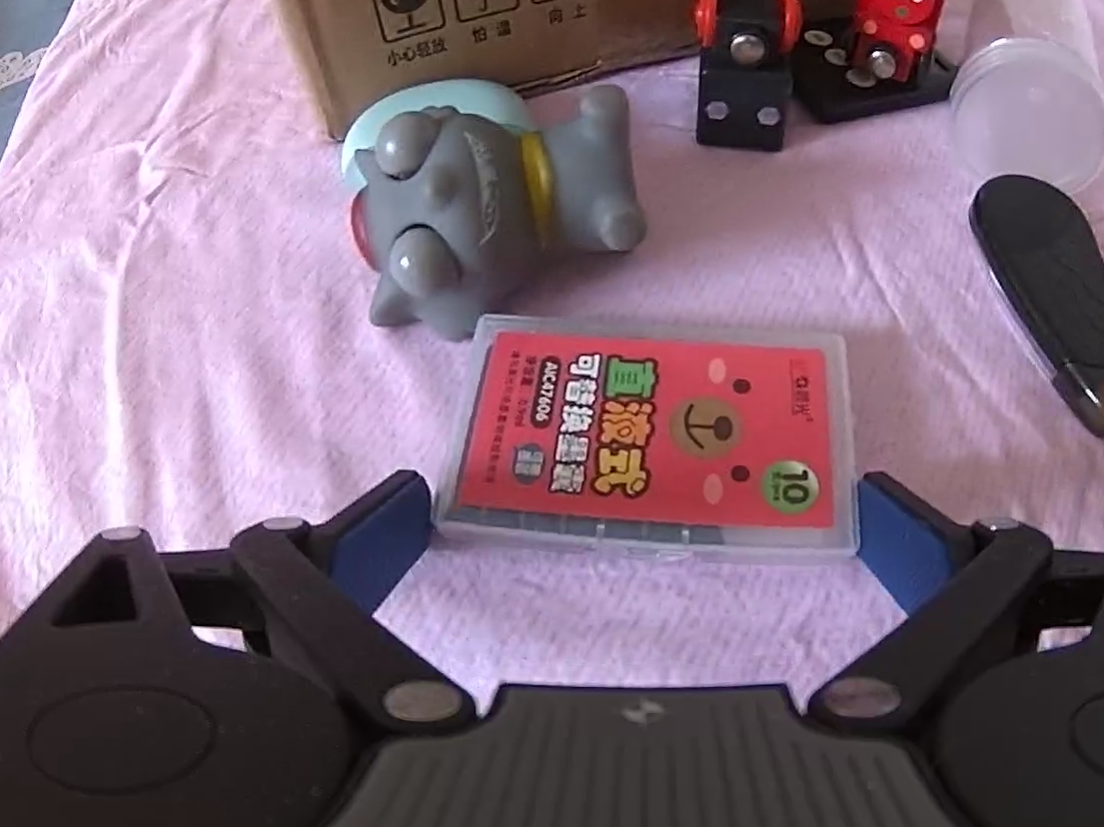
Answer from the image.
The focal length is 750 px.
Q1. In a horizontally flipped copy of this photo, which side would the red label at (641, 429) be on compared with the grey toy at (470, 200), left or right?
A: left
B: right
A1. A

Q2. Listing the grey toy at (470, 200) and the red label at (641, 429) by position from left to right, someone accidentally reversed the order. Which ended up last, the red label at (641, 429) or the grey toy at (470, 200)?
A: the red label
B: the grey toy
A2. B

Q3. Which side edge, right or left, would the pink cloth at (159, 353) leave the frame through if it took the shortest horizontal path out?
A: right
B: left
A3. B

